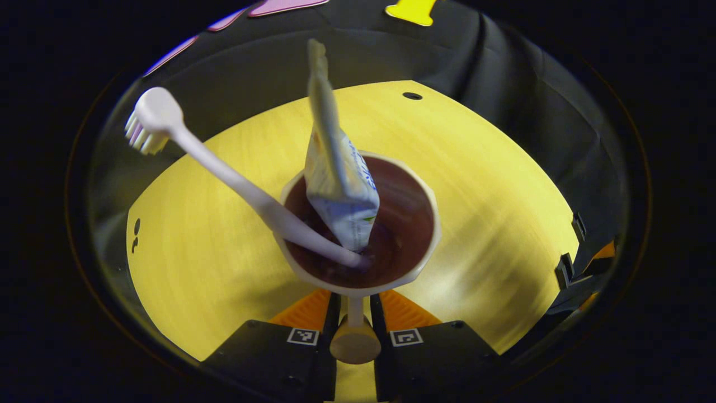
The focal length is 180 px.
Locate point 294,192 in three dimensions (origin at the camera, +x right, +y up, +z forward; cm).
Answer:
(-3.2, 0.8, 8.6)

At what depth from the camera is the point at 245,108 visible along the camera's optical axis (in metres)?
0.282

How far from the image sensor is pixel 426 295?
0.167 meters

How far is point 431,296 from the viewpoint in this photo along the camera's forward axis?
16.5 cm

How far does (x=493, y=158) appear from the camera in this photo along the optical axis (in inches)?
10.72

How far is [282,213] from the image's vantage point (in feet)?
0.215

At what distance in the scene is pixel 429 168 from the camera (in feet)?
0.832

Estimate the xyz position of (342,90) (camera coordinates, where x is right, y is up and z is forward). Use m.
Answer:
(-0.039, 0.352, 0.385)

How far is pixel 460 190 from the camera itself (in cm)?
23.5

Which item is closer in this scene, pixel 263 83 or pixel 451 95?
pixel 263 83

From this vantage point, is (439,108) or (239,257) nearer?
(239,257)

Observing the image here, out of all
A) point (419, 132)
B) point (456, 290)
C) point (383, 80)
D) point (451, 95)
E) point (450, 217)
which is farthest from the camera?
point (451, 95)

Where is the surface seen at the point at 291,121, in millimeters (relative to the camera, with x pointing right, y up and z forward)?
(-135, 200, 314)

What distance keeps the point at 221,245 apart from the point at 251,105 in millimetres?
335

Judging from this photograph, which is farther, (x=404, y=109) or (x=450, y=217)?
(x=404, y=109)

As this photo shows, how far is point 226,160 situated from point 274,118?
0.150 meters

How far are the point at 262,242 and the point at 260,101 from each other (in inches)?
13.64

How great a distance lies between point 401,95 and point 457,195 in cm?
35.0

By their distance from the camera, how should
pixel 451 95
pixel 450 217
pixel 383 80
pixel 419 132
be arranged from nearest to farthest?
pixel 450 217
pixel 419 132
pixel 383 80
pixel 451 95

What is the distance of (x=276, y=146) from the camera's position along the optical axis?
0.905ft

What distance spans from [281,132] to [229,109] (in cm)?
15.4

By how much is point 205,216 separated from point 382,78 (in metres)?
0.573

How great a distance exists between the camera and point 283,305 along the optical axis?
16.0cm
